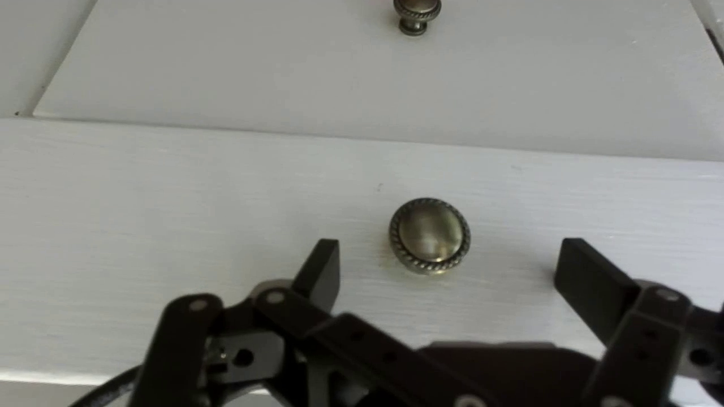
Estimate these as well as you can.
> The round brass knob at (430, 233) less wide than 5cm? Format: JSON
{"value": true}
